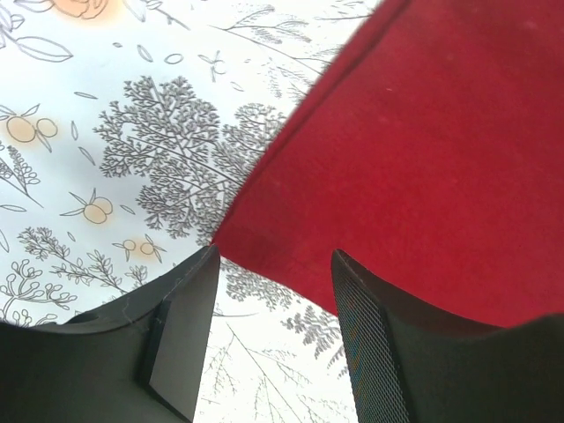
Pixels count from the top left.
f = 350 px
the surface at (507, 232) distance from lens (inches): 7.9
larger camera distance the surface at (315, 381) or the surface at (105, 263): surface at (315, 381)
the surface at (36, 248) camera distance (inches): 6.8
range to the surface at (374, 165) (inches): 6.9
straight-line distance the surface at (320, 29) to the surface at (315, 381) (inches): 8.2
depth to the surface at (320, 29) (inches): 5.9
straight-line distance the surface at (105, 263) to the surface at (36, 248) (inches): 1.3
